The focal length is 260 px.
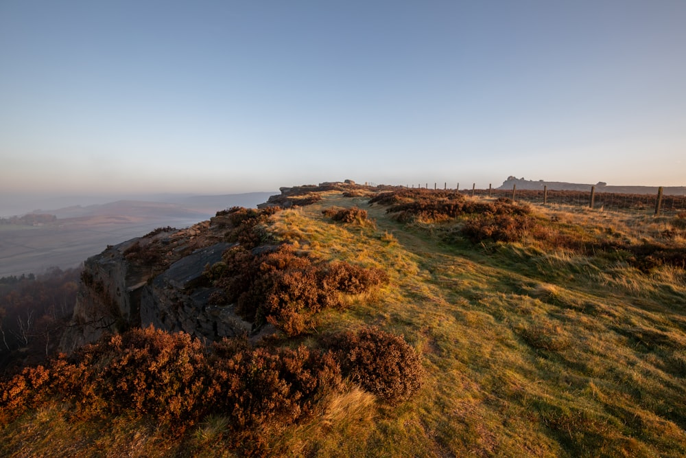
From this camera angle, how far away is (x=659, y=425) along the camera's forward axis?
344cm

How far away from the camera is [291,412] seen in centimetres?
313

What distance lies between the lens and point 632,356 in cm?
503

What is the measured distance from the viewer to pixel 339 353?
4.18 meters

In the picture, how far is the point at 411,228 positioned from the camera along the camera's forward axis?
54.2 ft

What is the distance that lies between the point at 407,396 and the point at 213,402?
2.56 metres

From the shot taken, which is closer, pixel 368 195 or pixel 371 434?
pixel 371 434

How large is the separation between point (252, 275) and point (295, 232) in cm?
422

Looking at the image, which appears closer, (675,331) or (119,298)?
(675,331)

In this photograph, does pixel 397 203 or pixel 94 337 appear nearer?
pixel 94 337

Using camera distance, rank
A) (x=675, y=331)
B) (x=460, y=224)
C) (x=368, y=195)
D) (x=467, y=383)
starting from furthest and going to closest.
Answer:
(x=368, y=195) → (x=460, y=224) → (x=675, y=331) → (x=467, y=383)

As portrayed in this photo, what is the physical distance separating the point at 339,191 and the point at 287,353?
156 feet

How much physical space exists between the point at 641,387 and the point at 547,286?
422 centimetres

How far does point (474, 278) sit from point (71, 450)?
9.91 metres

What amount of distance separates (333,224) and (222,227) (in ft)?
21.6

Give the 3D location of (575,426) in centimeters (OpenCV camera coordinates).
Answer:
(301, 255, 341)

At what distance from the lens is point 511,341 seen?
546cm

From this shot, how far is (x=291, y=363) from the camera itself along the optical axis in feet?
11.8

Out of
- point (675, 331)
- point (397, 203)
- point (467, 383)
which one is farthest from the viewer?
point (397, 203)

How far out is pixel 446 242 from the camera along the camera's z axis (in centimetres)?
1405

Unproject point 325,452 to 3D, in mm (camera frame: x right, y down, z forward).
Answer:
(-189, 2407, 2842)

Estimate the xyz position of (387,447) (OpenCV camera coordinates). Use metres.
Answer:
(0.50, 2.47, 2.98)

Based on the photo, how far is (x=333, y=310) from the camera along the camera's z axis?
20.2ft
